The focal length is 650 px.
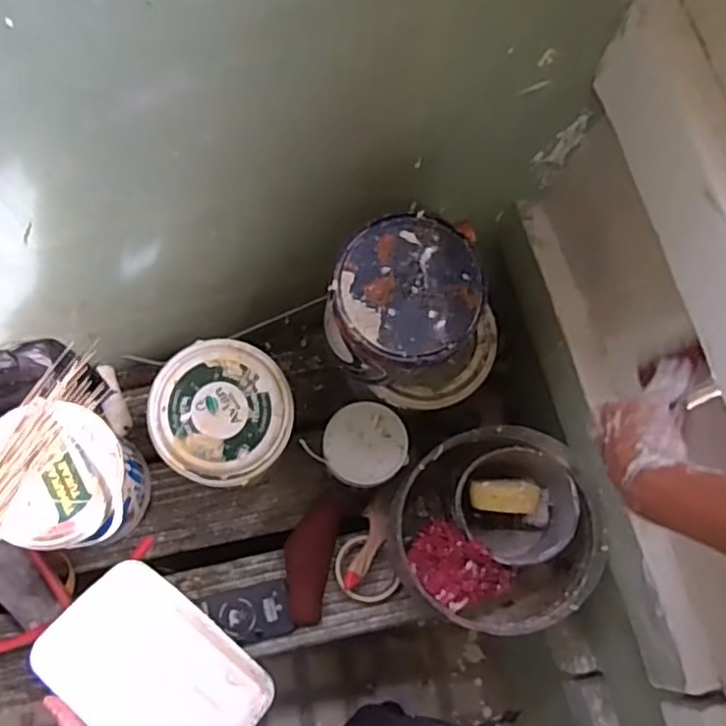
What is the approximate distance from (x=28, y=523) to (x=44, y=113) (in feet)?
1.55

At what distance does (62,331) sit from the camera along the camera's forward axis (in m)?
0.86

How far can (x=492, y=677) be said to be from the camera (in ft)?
4.69

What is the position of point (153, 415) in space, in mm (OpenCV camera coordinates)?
(-269, 70, 806)

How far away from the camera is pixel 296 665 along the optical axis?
4.722ft

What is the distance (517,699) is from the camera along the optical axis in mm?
1398

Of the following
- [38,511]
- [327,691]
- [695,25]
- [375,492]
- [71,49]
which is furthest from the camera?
[327,691]

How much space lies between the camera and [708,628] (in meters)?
0.69

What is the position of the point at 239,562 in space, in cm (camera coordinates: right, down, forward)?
(-19.2, 30.8, 95.5)

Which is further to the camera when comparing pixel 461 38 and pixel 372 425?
pixel 372 425

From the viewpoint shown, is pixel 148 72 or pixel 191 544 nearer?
pixel 148 72

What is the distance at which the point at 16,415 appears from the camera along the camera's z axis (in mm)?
769

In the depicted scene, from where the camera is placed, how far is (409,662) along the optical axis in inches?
56.81

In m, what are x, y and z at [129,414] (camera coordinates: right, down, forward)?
(-0.371, 0.084, 0.990)

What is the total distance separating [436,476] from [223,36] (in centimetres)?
65.7

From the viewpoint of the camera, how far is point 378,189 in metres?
0.78

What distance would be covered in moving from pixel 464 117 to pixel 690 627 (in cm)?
57.9

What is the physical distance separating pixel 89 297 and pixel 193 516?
0.37 metres

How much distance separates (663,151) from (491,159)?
0.703 feet

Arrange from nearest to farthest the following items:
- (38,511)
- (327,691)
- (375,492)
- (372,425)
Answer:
1. (38,511)
2. (372,425)
3. (375,492)
4. (327,691)

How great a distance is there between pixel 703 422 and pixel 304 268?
0.50 m

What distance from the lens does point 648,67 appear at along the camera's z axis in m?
0.60

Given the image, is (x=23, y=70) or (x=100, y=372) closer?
(x=23, y=70)
